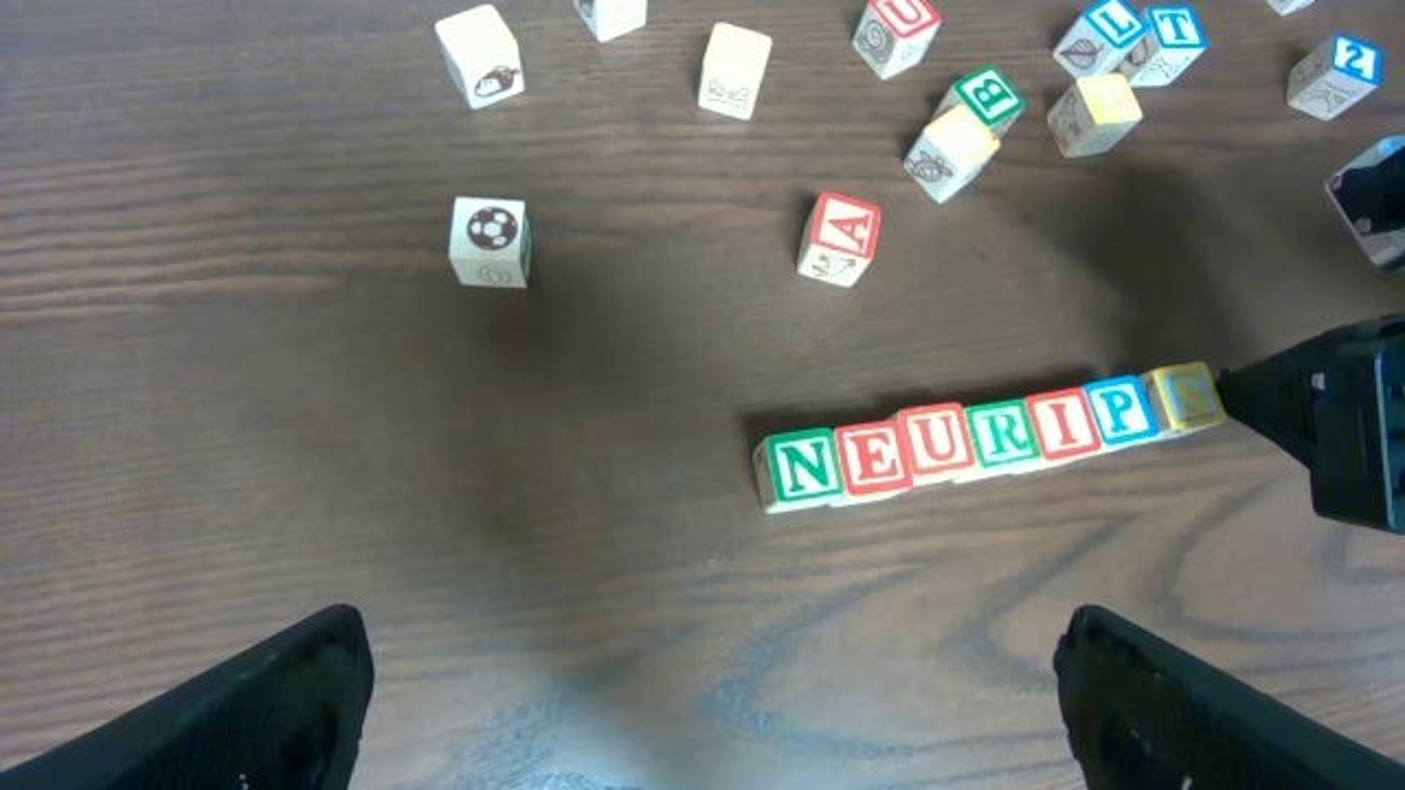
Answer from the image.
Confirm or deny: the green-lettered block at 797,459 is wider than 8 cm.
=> No.
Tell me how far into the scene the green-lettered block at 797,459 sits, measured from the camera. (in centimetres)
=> About 29.7 cm from the camera.
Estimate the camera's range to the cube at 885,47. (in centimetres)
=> Looks like 38.0 cm.
